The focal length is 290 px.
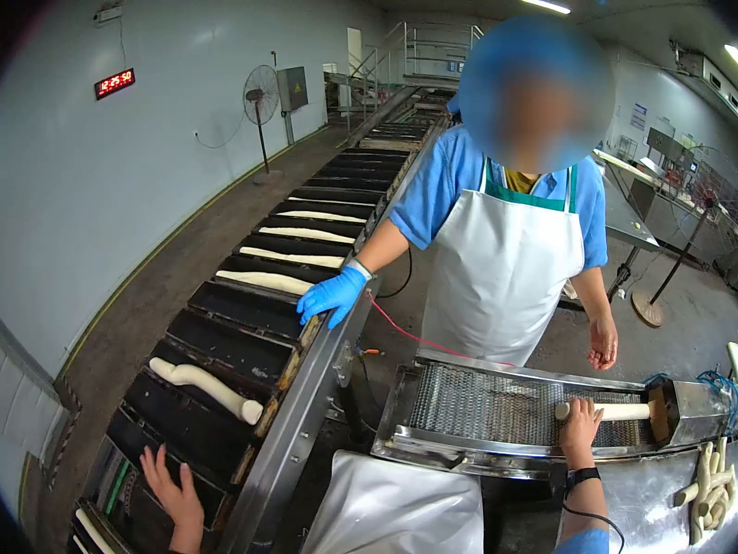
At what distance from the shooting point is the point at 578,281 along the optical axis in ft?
1.836

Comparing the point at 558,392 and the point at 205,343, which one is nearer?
the point at 558,392

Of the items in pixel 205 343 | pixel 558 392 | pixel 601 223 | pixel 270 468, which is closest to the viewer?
pixel 270 468

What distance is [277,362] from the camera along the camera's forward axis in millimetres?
604

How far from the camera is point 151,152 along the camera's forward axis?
212.5 centimetres

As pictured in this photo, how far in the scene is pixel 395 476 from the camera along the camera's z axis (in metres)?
0.544

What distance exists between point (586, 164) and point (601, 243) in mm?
198

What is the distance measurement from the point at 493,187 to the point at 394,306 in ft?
4.042

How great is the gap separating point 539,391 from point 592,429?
6.84 inches

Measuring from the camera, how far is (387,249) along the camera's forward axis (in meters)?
0.642

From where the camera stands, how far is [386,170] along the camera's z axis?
129.8 centimetres

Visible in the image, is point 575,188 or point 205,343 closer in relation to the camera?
point 575,188

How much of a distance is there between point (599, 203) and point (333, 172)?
1.060 metres

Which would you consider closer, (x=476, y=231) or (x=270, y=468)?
(x=270, y=468)

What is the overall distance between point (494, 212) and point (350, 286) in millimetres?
341

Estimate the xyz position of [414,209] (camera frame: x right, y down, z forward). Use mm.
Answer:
(101, -153, 623)

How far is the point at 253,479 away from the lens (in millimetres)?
398

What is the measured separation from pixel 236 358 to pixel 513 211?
0.681 meters

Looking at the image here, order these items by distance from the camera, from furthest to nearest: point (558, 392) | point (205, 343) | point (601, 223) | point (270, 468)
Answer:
point (205, 343), point (558, 392), point (601, 223), point (270, 468)

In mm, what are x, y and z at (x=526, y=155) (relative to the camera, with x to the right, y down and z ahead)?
(335, -268, 505)

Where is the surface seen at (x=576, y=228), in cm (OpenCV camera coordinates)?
(43.1, -10.7, 47.2)

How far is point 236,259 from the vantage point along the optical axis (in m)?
0.785

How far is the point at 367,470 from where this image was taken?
0.560 metres
